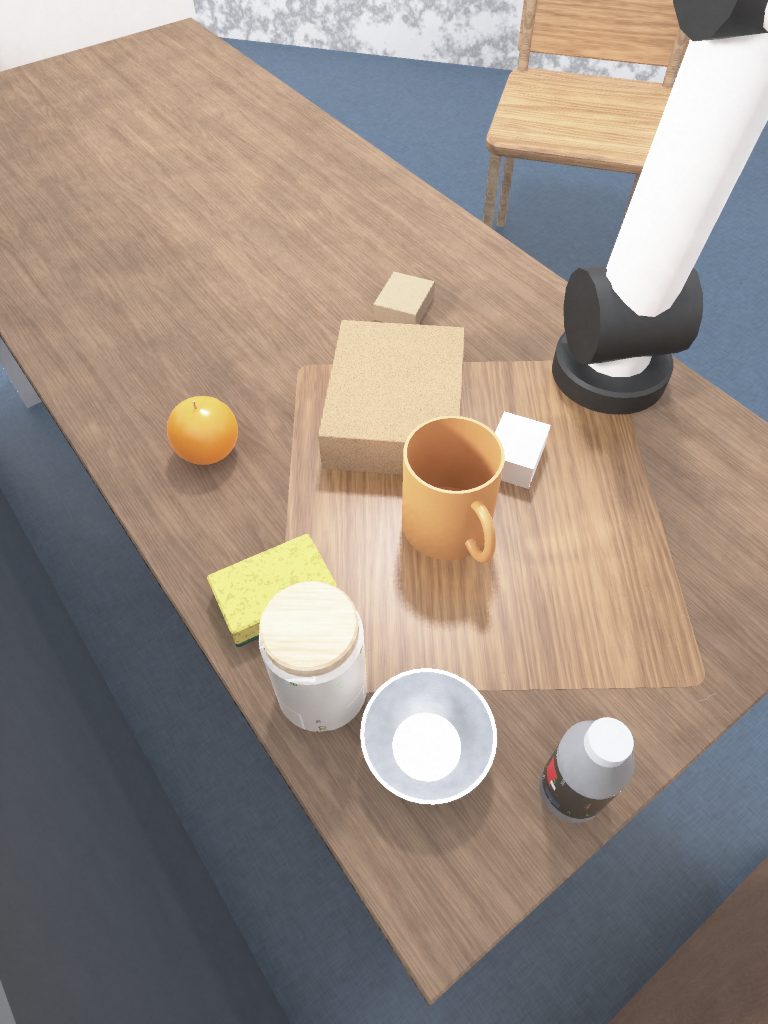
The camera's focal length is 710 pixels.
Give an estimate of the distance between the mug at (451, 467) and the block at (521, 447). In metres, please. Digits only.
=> 0.081
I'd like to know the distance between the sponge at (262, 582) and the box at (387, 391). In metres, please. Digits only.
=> 0.252
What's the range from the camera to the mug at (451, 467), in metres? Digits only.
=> 0.731
